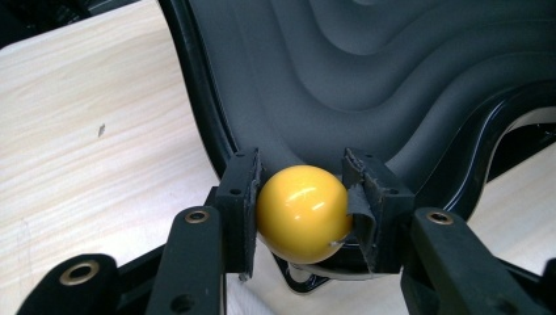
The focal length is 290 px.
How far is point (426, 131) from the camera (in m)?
0.15
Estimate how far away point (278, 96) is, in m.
0.15
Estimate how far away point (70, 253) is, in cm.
23.0
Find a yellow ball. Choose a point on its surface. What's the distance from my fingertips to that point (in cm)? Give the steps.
Where the fingertips would meet: pixel (301, 176), depth ≈ 11.4 cm
Yellow ball: pixel (303, 219), depth ≈ 8.5 cm
Forward = object depth - fingertip depth = 8.5 - 11.4 = -2.9 cm
Right of the fingertips ≈ -0.2 cm
Down from the fingertips ≈ 1.1 cm
Total distance = √(forward² + right² + down²) = √((-2.9)² + (-0.2)² + 1.1²) = 3.1 cm
